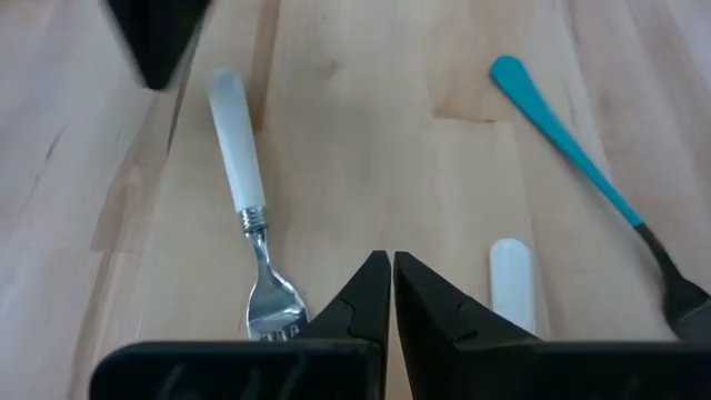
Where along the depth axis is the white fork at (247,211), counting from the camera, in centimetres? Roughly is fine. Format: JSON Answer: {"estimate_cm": 16}
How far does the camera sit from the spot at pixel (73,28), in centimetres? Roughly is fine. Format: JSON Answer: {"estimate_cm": 20}
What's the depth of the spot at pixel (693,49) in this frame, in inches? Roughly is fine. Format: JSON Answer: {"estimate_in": 9}
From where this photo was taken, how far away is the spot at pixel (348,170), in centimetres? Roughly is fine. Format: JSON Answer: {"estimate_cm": 17}
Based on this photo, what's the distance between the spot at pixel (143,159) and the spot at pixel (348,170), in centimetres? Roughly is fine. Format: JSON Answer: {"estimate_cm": 10}
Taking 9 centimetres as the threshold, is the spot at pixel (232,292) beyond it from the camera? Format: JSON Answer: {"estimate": true}
